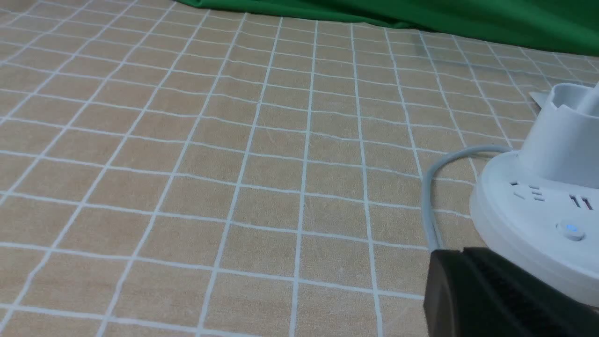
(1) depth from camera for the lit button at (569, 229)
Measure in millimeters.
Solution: around 272 mm
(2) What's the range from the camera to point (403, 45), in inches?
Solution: around 22.5 in
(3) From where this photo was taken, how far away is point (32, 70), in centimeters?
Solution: around 41.3 cm
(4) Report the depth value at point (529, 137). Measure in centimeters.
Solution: around 32.3 cm
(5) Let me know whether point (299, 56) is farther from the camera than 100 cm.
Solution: no
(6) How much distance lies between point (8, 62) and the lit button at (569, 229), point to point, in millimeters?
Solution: around 508 mm
